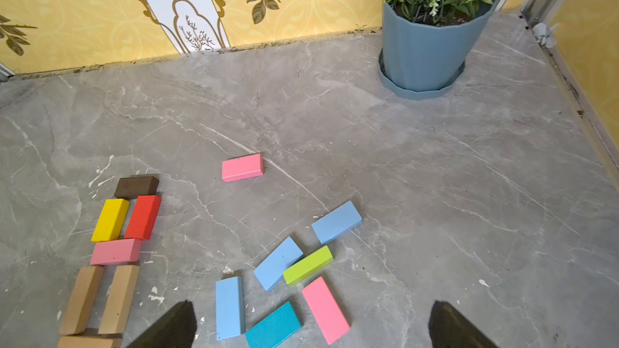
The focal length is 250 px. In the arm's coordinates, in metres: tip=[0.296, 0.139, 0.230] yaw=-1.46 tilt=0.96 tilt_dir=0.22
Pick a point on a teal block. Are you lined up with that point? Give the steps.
Teal block: pixel (272, 331)
Spot straight below the gripper: (335, 316)
Error right in the picture ≈ -0.072 m
Error up in the picture ≈ -0.015 m
Picture right, in the arm's axes = (cos(yaw), sin(yaw)) = (cos(-1.46), sin(-1.46)) = (0.111, -0.994)
Picture up, in the arm's axes = (-sin(yaw), cos(yaw)) = (0.994, 0.111)
Move = error right × picture right + error up × picture up = -0.072 × (0.111, -0.994) + (-0.015) × (0.994, 0.111) = (-0.023, 0.070) m
New position = tip + move = (0.296, 0.139) + (-0.023, 0.070) = (0.273, 0.209) m
Length of the move = √((-0.023)² + 0.070²) = 0.074 m
Lined up (within 0.02 m)? 0.074 ≥ 0.02, so no
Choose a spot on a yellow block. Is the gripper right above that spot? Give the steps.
Yellow block: pixel (110, 219)
Spot straight below the gripper: (335, 316)
Error right in the picture ≈ -0.324 m
Error up in the picture ≈ 0.115 m
Picture right, in the arm's axes = (cos(yaw), sin(yaw)) = (cos(-1.46), sin(-1.46)) = (0.111, -0.994)
Picture up, in the arm's axes = (-sin(yaw), cos(yaw)) = (0.994, 0.111)
Move = error right × picture right + error up × picture up = -0.324 × (0.111, -0.994) + 0.115 × (0.994, 0.111) = (0.078, 0.335) m
New position = tip + move = (0.296, 0.139) + (0.078, 0.335) = (0.374, 0.474) m
Length of the move = √(0.078² + 0.335²) = 0.344 m
Lined up (within 0.02 m)? 0.344 ≥ 0.02, so no
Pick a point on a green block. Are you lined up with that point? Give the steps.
Green block: pixel (307, 265)
Spot straight below the gripper: (335, 316)
Error right in the picture ≈ -0.031 m
Error up in the picture ≈ 0.050 m
Picture right, in the arm's axes = (cos(yaw), sin(yaw)) = (cos(-1.46), sin(-1.46)) = (0.111, -0.994)
Picture up, in the arm's axes = (-sin(yaw), cos(yaw)) = (0.994, 0.111)
Move = error right × picture right + error up × picture up = -0.031 × (0.111, -0.994) + 0.050 × (0.994, 0.111) = (0.046, 0.036) m
New position = tip + move = (0.296, 0.139) + (0.046, 0.036) = (0.342, 0.175) m
Length of the move = √(0.046² + 0.036²) = 0.058 m
Lined up (within 0.02 m)? 0.058 ≥ 0.02, so no
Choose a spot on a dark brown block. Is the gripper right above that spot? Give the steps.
Dark brown block: pixel (136, 185)
Spot straight below the gripper: (335, 316)
Error right in the picture ≈ -0.301 m
Error up in the picture ≈ 0.163 m
Picture right, in the arm's axes = (cos(yaw), sin(yaw)) = (cos(-1.46), sin(-1.46)) = (0.111, -0.994)
Picture up, in the arm's axes = (-sin(yaw), cos(yaw)) = (0.994, 0.111)
Move = error right × picture right + error up × picture up = -0.301 × (0.111, -0.994) + 0.163 × (0.994, 0.111) = (0.129, 0.317) m
New position = tip + move = (0.296, 0.139) + (0.129, 0.317) = (0.425, 0.456) m
Length of the move = √(0.129² + 0.317²) = 0.342 m
Lined up (within 0.02 m)? 0.342 ≥ 0.02, so no
